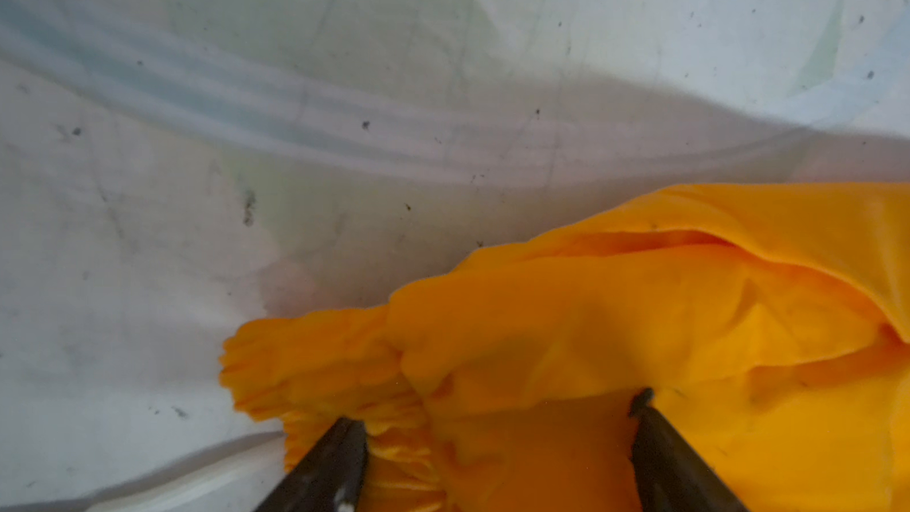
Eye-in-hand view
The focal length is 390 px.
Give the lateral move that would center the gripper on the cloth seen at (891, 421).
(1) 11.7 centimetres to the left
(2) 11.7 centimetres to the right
(2) 11.7 centimetres to the right
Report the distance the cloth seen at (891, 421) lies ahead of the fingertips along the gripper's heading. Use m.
0.014 metres
